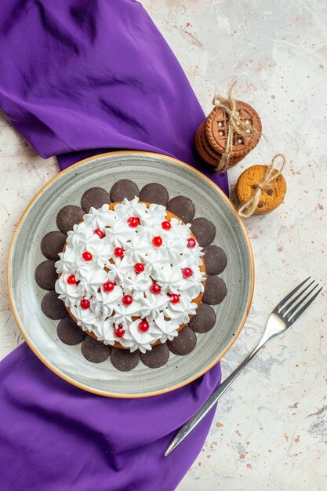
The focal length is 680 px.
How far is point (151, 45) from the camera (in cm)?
61.9
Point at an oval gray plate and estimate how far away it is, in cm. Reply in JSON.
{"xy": [45, 224], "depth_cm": 60.3}
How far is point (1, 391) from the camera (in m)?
0.605
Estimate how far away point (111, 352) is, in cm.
59.9
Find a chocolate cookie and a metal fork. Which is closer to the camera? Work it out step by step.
Chocolate cookie: pixel (222, 130), depth ≈ 56.8 cm
Metal fork: pixel (271, 329), depth ≈ 63.2 cm
Depths: 56.8 < 63.2
Closer to the camera: chocolate cookie
